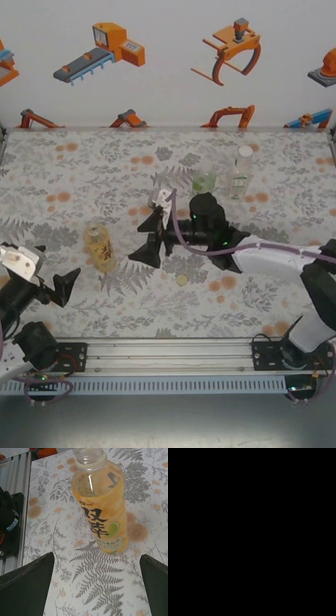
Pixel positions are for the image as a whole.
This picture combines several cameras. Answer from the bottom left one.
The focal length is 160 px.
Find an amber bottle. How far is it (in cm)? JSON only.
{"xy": [97, 501], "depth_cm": 17.4}
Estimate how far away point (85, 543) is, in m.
0.343
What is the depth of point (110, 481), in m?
0.166
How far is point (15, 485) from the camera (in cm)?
49.0
